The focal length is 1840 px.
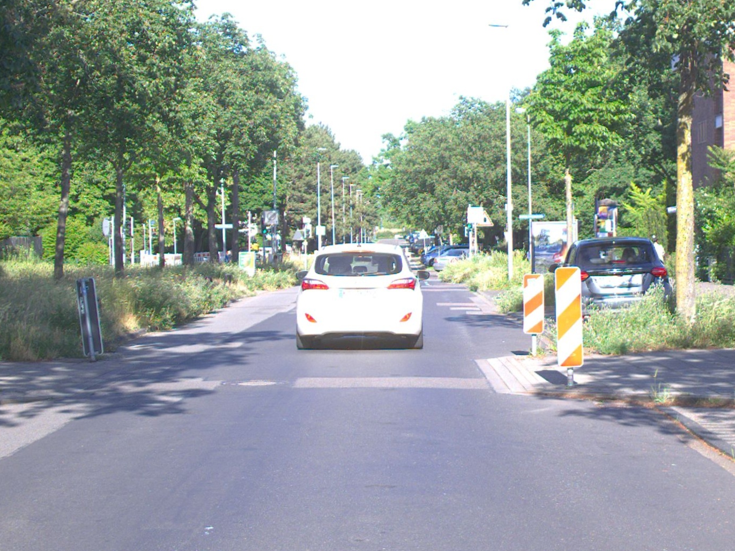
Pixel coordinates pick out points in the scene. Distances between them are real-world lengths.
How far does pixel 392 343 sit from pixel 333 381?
23.1 ft

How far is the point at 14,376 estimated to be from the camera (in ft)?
68.1

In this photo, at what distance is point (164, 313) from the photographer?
34434 millimetres

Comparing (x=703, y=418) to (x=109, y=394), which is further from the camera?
(x=109, y=394)

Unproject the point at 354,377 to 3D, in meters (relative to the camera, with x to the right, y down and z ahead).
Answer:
(-0.14, 1.11, 20.14)

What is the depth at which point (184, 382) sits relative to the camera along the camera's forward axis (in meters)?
20.0

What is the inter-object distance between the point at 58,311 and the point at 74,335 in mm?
1967

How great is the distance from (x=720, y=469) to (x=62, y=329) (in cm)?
1445

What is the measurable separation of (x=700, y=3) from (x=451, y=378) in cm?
767

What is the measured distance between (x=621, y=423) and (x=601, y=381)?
11.6 ft

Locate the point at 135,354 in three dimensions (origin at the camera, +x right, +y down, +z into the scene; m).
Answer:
(-3.21, 1.08, 25.54)

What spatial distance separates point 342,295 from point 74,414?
8.67 meters

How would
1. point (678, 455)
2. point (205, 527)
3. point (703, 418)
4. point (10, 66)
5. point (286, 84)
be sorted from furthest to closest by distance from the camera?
point (286, 84)
point (10, 66)
point (703, 418)
point (678, 455)
point (205, 527)

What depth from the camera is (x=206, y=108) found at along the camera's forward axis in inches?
1650

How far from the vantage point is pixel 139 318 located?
3247 cm

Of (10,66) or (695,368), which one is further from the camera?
(10,66)

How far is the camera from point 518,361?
22.9m

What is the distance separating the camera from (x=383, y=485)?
11334mm

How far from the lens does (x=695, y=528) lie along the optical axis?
980 centimetres

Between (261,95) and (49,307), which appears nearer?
(49,307)

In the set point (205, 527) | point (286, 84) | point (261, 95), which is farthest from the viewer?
point (286, 84)

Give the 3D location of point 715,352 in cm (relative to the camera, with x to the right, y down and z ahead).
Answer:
(427, 95, 2245)

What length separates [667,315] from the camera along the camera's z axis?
25679 millimetres
